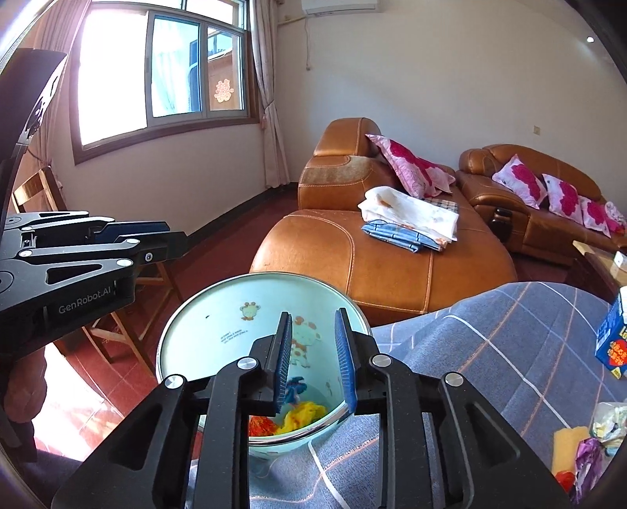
Ranking point (177, 350) and point (276, 179) by depth, the farther comes out as point (276, 179).
Point (430, 155) sits 2.10 m from the camera.
The depth of point (169, 144) is 1.30 m.
Point (488, 146) lies at roughly 1.75 m from the camera.
Comparing point (261, 158) and point (158, 229), the more distant object is point (261, 158).
A string stretched from point (261, 158) to point (276, 179) would measure 0.29 m.
